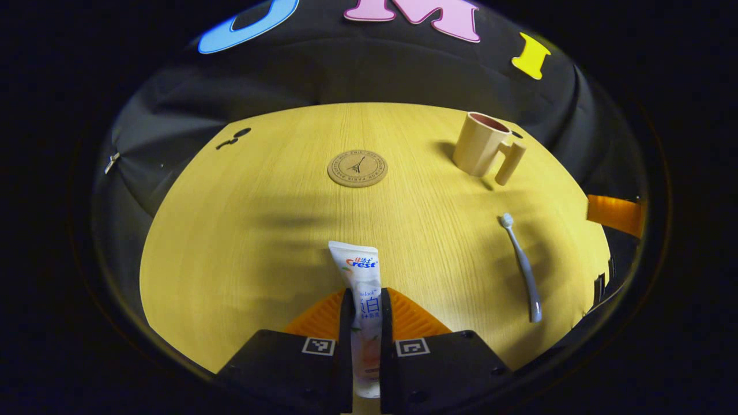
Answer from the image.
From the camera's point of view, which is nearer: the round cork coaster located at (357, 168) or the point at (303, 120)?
The round cork coaster located at (357, 168)
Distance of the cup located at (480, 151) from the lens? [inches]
Approximately 9.2 inches
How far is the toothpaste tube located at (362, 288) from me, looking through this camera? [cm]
Approximately 12.8 centimetres
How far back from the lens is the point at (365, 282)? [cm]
Approximately 13.2 centimetres
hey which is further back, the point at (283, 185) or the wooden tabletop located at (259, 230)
The point at (283, 185)
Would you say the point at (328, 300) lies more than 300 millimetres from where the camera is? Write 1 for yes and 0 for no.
0
